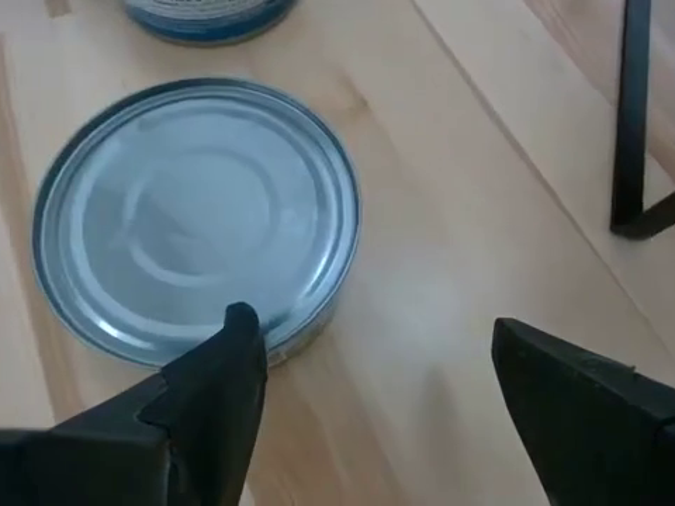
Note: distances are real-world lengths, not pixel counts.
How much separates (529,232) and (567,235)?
0.013 m

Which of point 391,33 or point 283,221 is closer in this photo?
point 283,221

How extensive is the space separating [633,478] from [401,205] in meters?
0.104

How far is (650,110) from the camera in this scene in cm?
16.8

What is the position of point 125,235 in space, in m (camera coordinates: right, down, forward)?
(-0.057, -0.005, 0.122)

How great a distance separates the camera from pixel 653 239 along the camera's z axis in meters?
0.150

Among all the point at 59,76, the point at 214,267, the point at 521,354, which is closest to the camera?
the point at 521,354

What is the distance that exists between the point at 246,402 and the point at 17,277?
9.7 centimetres

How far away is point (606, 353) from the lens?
13.7 centimetres

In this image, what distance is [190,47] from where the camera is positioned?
0.560ft

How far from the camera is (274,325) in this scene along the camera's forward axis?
0.115 metres

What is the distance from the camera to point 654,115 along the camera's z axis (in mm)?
168

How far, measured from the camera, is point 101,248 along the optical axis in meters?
0.121

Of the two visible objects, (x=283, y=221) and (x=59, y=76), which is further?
(x=59, y=76)

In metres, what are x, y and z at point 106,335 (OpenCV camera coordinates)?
(-0.056, 0.020, 0.111)

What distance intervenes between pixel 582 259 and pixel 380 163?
0.074m

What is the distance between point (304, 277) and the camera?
12.0cm
